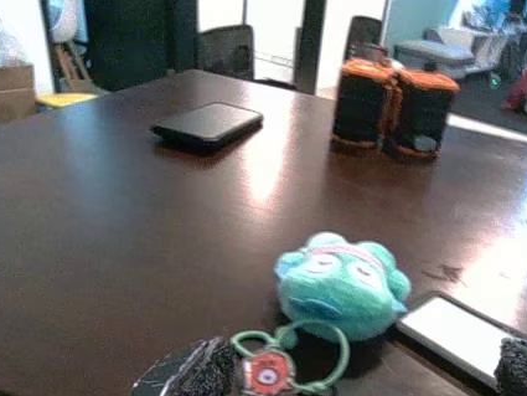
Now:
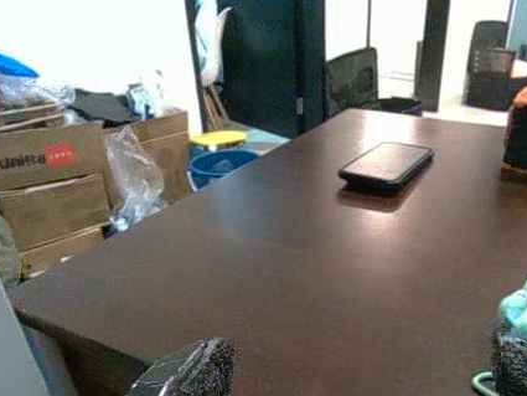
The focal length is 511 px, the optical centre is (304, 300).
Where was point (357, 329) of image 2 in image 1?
[122, 285]
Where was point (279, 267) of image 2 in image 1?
[53, 218]
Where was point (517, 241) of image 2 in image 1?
[326, 206]
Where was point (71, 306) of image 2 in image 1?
out of view
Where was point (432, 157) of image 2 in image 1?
[260, 121]
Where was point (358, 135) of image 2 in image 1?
[193, 95]
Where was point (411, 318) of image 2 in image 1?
[188, 275]
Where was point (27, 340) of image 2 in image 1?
out of view
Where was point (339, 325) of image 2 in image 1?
[102, 280]
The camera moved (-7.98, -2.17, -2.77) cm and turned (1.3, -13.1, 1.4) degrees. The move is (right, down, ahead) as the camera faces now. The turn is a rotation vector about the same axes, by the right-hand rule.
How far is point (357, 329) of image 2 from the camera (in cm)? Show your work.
In image 1: (122, 285)
Lens distortion: small
With the camera's turn undone = (122, 285) rotated by (-1.3, 13.1, -1.4) degrees = (246, 300)
Parallax in x = 246 - 357 = -111 px
Pixels from centre = 246 - 304 = -58 px
Depth = (focal length · move right - pixels from centre · move ahead) / parallax = (511 · (-7.98) - (-58) · (-2.77)) / (-111) = (-4077.78 - 160.66) / (-111) = -4238.44 / (-111) = 38.2 cm
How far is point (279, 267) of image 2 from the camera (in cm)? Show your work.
In image 1: (53, 218)
Lens distortion: small
With the camera's turn undone = (53, 218) rotated by (-1.3, 13.1, -1.4) degrees = (184, 240)
Parallax in x = 184 - 279 = -95 px
Pixels from centre = 184 - 304 = -120 px
Depth = (focal length · move right - pixels from centre · move ahead) / parallax = (511 · (-7.98) - (-120) · (-2.77)) / (-95) = (-4077.78 - 332.4) / (-95) = -4410.18 / (-95) = 46.4 cm
